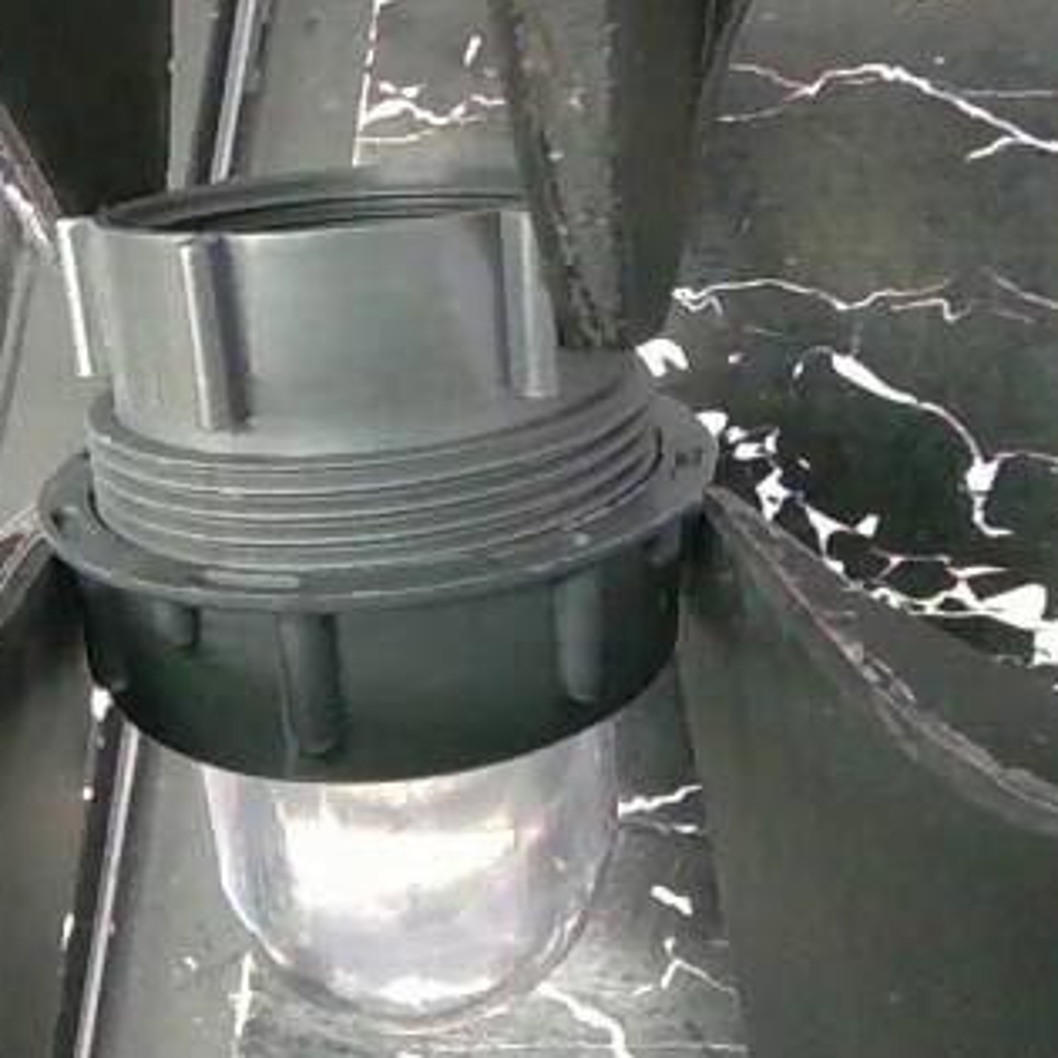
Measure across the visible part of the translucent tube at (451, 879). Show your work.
Physical span ≈ 4.0 cm
Endpoints: (233, 906), (603, 862)
Span in pixels = √((603 − 233)² + (906 − 862)²) = 373 px
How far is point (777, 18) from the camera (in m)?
0.31
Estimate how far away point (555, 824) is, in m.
0.14
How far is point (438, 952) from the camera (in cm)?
13.2
